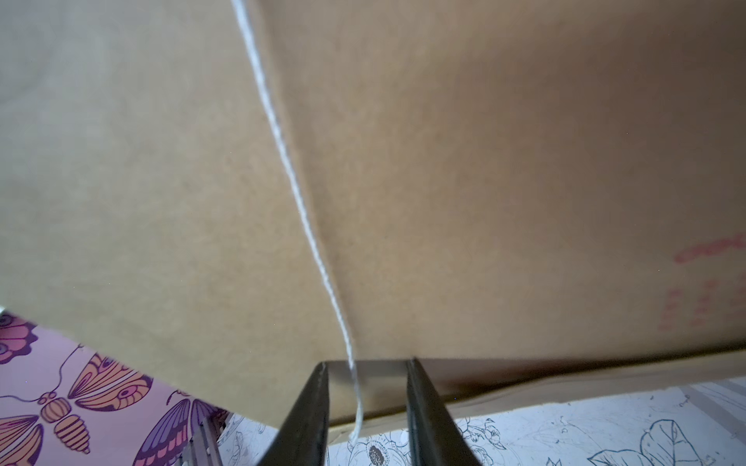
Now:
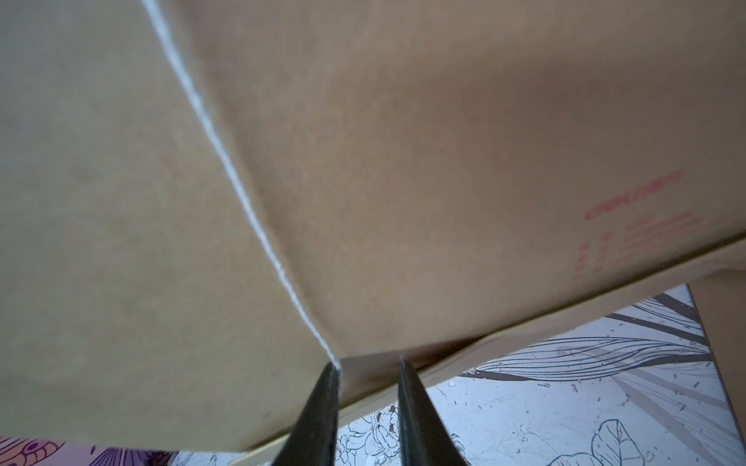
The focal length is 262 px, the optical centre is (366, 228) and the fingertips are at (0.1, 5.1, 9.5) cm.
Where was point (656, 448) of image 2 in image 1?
[718, 453]
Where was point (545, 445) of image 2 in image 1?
[587, 438]
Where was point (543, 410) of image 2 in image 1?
[587, 404]
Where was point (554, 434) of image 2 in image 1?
[598, 428]
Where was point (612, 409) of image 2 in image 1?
[668, 409]
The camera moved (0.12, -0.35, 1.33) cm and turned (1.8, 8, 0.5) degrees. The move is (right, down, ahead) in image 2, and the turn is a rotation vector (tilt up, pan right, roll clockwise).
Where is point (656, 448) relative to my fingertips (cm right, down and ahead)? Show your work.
In image 1: (718, 453)
Lens distortion: small
With the camera's turn undone = (718, 453) rotated by (-1.8, -8, -0.5) degrees = (639, 429)
Parallax in y = 429 - 448 = -19 px
Pixels from centre = 429 - 228 = 201 px
Depth = (focal length * move down - pixels from centre * move ahead) / parallax = (262 * (-0.35) - 201 * 1.33) / (-19) = (-91.7 - 267.33) / (-19) = -359.03 / (-19) = 18.9 cm
Right of the camera ≈ 20.9 cm
Down from the camera ≈ 14.8 cm
From the fingertips = (right, down, depth) - fingertips = (20.9, 14.8, 18.9) - (0.1, 5.1, 9.5) = (20.8, 9.7, 9.4) cm
Is that point where the fingertips would close? no
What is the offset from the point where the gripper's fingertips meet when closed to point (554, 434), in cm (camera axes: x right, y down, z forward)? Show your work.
In image 1: (598, 428)
Lens distortion: small
With the camera's turn undone = (598, 428) rotated by (-1.8, -8, -0.5) degrees = (545, 418)
Parallax in y = 418 - 434 = -16 px
Pixels from centre = 418 - 228 = 190 px
Depth = (focal length * move down - pixels from centre * move ahead) / parallax = (262 * (-0.35) - 190 * 1.33) / (-16) = (-91.7 - 252.7) / (-16) = -344.4 / (-16) = 21.5 cm
Right of the camera ≈ 15.4 cm
Down from the camera ≈ 15.8 cm
From the fingertips = (right, down, depth) - fingertips = (15.4, 15.8, 21.5) - (0.1, 5.1, 9.5) = (15.3, 10.7, 12.0) cm
Is that point where the fingertips would close? no
